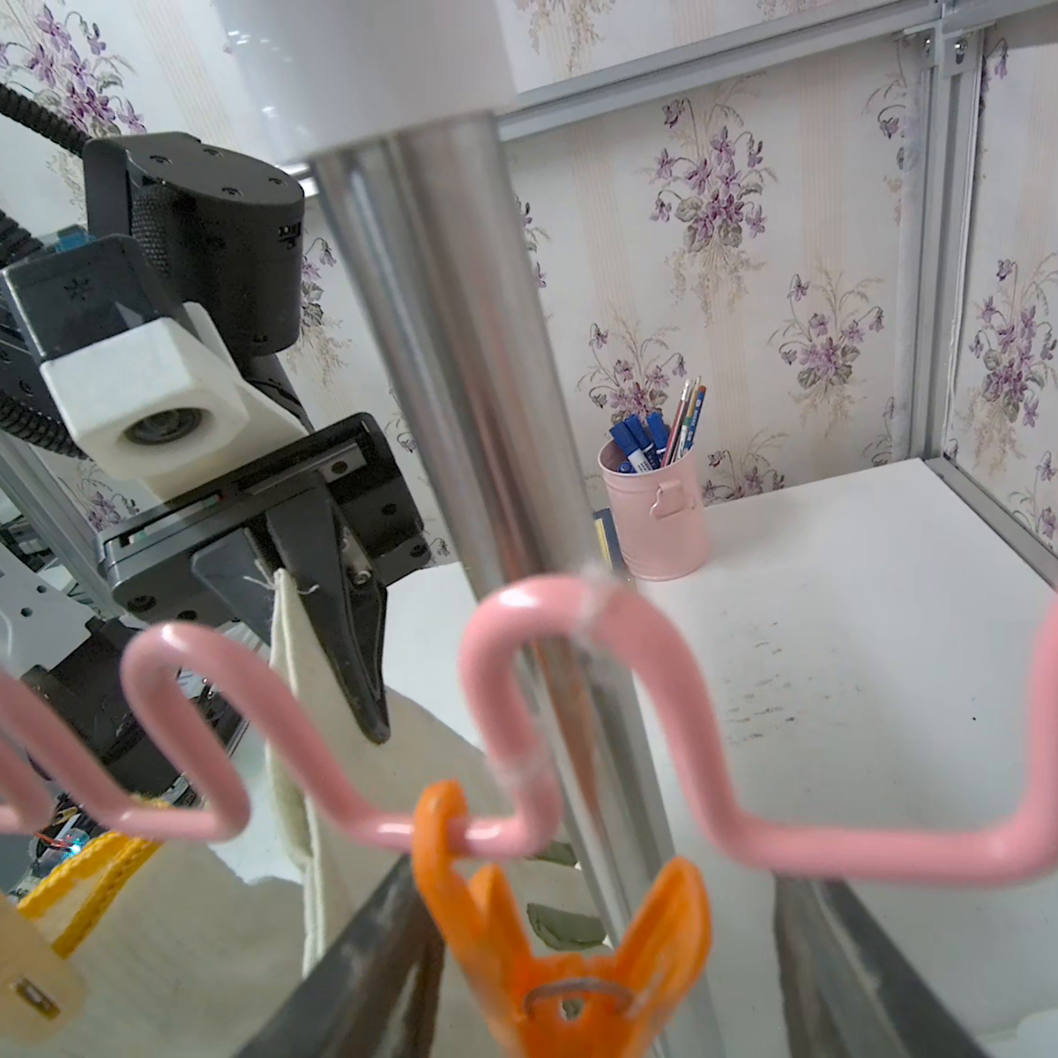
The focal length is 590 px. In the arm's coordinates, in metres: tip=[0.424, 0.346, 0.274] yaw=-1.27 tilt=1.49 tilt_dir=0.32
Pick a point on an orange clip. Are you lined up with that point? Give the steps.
Orange clip: at (563, 962)
Going straight down, the gripper lands at: (603, 864)
Gap right in the image ~ -0.007 m
Gap up in the image ~ -0.010 m
Image right, in the arm's axes = (cos(yaw), sin(yaw)) = (cos(-1.27), sin(-1.27)) = (0.296, -0.955)
Image up, in the arm's axes = (-sin(yaw), cos(yaw)) = (0.955, 0.296)
Move = gap right * image right + gap up * image up = -0.007 * (0.296, -0.955) + (-0.010) * (0.955, 0.296) = (-0.012, 0.004) m
New position = tip + move = (0.424, 0.346) + (-0.012, 0.004) = (0.412, 0.350) m
Distance to move = sqrt((-0.012)**2 + 0.004**2) = 0.013 m
Lined up (within 0.02 m)? 0.013 < 0.02, so yes
